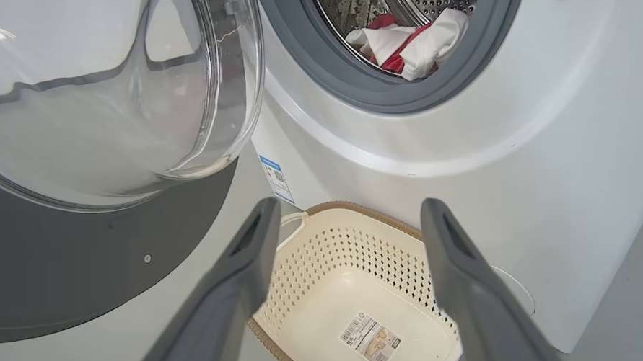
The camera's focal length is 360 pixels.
### Taking 0.5 meters as the threshold, is point column 226, row 23 beyond it from the camera? (yes/no)
no

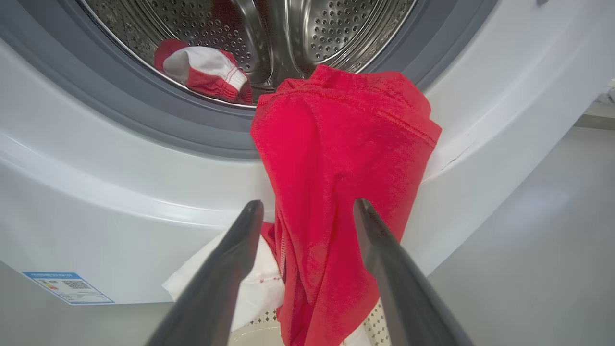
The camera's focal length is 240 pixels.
### Taking 0.3 meters as the threshold, is point column 174, row 105 beyond it from the camera? (yes/no)
no

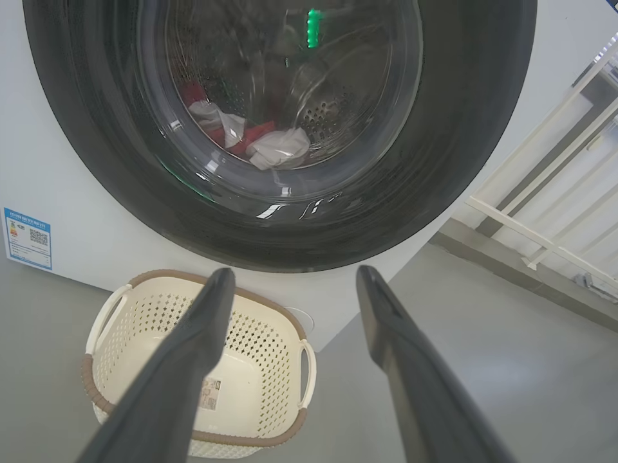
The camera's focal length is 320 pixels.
### Taking 0.28 meters as the threshold, is point column 288, row 177 beyond it from the camera? (yes/no)
yes

